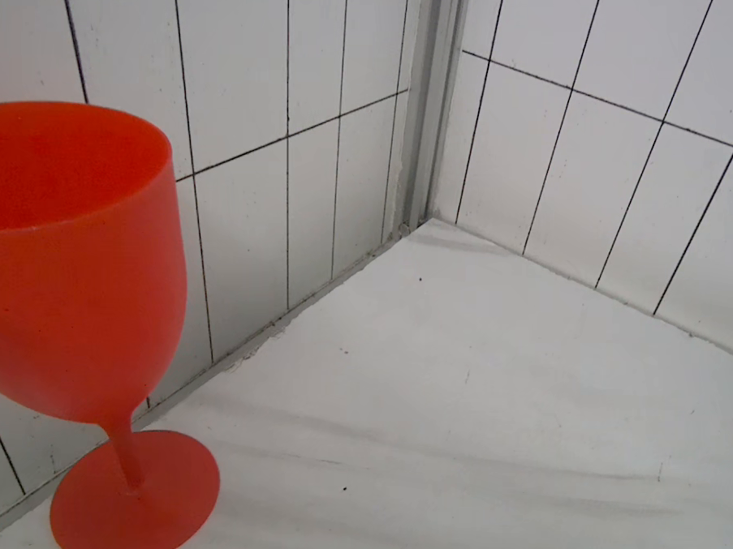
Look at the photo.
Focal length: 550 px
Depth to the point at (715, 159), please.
39.9 centimetres.
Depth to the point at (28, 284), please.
16.6 centimetres.
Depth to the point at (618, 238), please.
46.0 centimetres.
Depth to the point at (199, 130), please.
32.2 centimetres.
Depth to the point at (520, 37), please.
45.3 centimetres.
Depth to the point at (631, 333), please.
40.9 centimetres.
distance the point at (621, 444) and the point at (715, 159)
22.3 centimetres.
